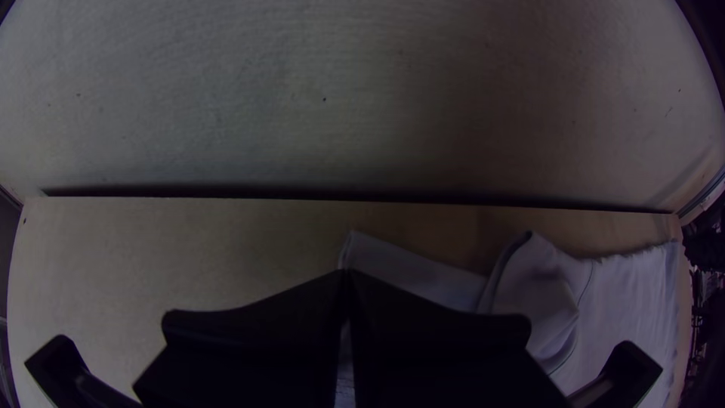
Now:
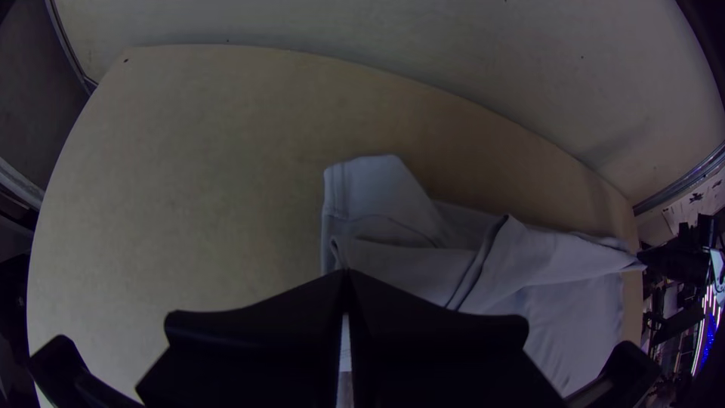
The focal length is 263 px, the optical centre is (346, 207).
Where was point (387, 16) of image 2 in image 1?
[312, 58]
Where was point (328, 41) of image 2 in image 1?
[216, 147]
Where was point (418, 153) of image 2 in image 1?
hidden
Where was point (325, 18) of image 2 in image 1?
[184, 107]
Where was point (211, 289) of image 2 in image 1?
out of view
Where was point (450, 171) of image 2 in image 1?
hidden
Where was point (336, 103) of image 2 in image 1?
hidden
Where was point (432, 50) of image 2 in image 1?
[447, 116]
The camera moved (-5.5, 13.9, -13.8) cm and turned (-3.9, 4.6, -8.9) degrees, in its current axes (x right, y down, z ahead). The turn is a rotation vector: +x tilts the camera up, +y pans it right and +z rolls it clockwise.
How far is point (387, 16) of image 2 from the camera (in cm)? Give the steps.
Match in image 1: (312, 58)
Lens distortion: too large to triangulate
Depth by eye ≈ 22.1 cm
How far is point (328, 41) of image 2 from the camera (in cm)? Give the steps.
Match in image 1: (216, 147)
Lens distortion: too large to triangulate
Depth by eye ≈ 25.9 cm
